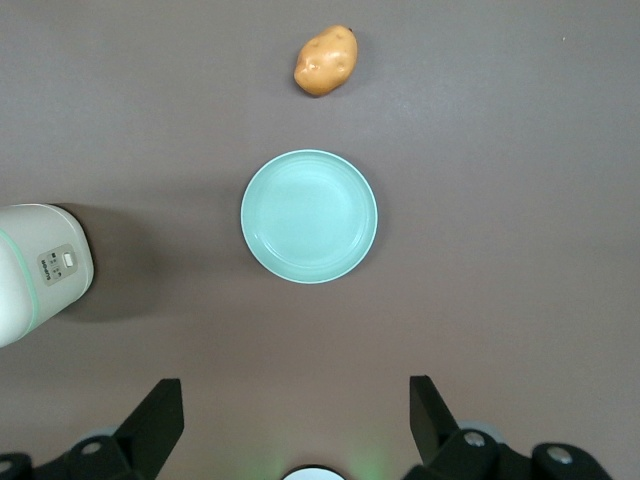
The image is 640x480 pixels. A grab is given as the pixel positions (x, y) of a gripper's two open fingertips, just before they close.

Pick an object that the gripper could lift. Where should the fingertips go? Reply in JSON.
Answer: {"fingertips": [[308, 34], [344, 92]]}

